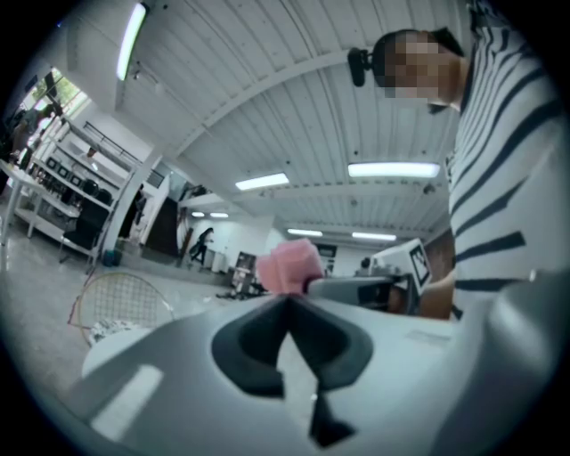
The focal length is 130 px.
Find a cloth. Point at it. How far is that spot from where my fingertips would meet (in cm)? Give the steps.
Where the fingertips would meet: pixel (295, 290), depth ≈ 11.0 cm
Cloth: pixel (289, 266), depth ≈ 14.0 cm
Forward = object depth − fingertip depth = 14.0 − 11.0 = 3.0 cm
Right of the fingertips ≈ -0.4 cm
Down from the fingertips ≈ -1.3 cm
Total distance = √(forward² + right² + down²) = √(3.0² + (-0.4)² + (-1.3)²) = 3.3 cm
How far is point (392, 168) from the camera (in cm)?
134.0
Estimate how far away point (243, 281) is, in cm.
361.1
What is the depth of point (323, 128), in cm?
151.3
